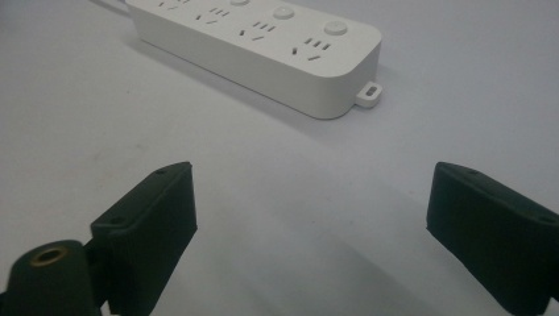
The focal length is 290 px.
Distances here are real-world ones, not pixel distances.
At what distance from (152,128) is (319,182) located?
10.9 cm

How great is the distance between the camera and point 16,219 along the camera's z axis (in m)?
0.140

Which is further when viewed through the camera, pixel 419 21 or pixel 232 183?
pixel 419 21

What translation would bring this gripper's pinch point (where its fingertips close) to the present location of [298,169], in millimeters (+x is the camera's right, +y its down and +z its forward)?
(2, 0, 42)

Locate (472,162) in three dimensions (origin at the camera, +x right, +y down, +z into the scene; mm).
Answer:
(104, 3, 154)

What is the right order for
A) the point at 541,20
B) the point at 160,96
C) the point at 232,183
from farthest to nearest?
1. the point at 541,20
2. the point at 160,96
3. the point at 232,183

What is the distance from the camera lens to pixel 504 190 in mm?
73

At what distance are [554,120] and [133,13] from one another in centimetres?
30.2

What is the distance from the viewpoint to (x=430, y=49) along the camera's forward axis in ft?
0.738

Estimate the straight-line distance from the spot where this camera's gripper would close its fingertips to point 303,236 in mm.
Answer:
34

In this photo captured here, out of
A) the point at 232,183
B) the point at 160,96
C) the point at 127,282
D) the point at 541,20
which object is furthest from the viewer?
the point at 541,20

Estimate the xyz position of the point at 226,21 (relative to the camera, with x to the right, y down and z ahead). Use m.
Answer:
(-0.037, -0.095, 0.198)

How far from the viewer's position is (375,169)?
15.3 centimetres

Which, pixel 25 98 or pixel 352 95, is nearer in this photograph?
pixel 352 95

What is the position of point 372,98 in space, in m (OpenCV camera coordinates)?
(0.058, -0.037, 0.178)

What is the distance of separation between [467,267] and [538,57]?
223mm

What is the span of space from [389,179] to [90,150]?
0.560ft

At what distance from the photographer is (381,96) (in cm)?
19.0

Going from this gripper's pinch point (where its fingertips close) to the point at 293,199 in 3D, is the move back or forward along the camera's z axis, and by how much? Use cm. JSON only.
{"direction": "forward", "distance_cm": 3.0}

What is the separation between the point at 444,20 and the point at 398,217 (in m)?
0.214

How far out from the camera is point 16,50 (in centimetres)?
24.4

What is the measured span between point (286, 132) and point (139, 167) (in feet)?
0.282

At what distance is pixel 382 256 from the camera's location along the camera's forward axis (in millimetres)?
123

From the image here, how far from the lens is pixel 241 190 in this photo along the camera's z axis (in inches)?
5.79

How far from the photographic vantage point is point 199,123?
18.0 cm

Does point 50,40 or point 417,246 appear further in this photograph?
point 50,40

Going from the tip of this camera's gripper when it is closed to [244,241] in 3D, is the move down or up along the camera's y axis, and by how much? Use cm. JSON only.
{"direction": "down", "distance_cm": 3.1}
